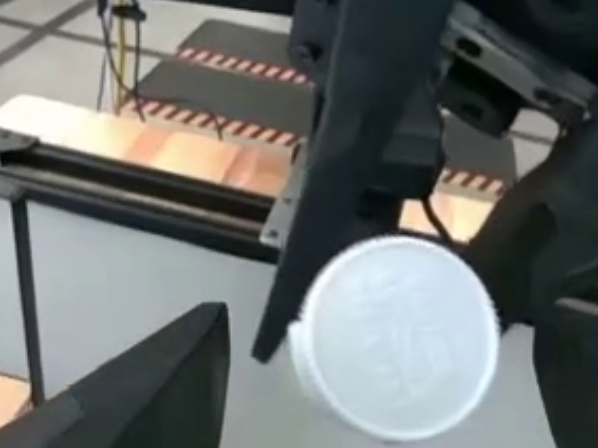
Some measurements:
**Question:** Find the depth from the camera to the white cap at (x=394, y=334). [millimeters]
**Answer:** 93

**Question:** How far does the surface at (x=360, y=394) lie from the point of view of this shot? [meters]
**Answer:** 0.091

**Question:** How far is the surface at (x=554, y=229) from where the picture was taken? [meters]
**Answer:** 0.131

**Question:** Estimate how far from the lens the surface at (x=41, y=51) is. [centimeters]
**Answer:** 303.1

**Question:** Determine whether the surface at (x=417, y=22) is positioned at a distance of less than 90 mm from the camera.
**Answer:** no

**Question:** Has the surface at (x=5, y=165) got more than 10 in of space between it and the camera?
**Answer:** yes

